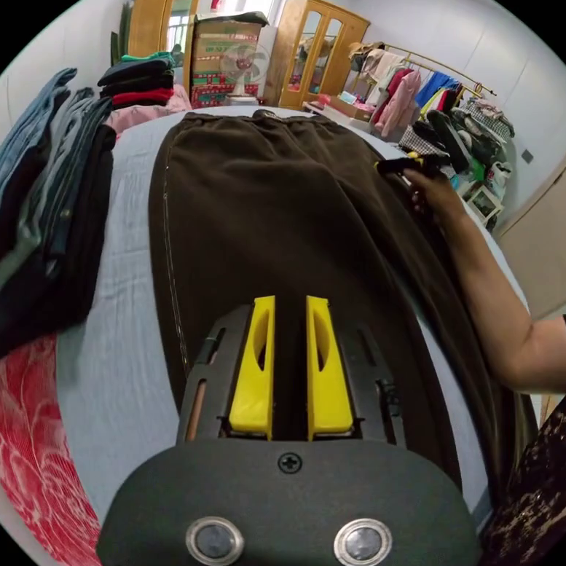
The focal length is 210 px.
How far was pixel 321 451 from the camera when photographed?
4.4 cm

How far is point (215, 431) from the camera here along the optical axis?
0.054 m

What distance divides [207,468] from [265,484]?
0.054ft

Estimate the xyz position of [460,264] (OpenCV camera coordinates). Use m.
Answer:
(0.270, -0.036, 0.242)

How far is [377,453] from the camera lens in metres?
0.041

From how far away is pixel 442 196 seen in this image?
25.8cm

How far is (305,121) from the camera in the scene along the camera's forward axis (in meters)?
0.408

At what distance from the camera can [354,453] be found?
4.2 centimetres

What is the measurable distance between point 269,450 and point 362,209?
0.894 ft

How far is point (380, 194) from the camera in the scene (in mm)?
300

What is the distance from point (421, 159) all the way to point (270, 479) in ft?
1.398

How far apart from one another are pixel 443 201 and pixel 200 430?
395 mm

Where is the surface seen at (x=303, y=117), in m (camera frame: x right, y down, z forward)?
(0.046, -0.416, 0.423)

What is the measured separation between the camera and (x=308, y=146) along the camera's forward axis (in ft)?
1.092

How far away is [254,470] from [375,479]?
0.033 metres

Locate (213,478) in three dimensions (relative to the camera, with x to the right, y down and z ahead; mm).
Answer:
(-19, 51, 37)

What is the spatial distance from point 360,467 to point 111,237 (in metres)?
0.273

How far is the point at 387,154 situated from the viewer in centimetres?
46.2
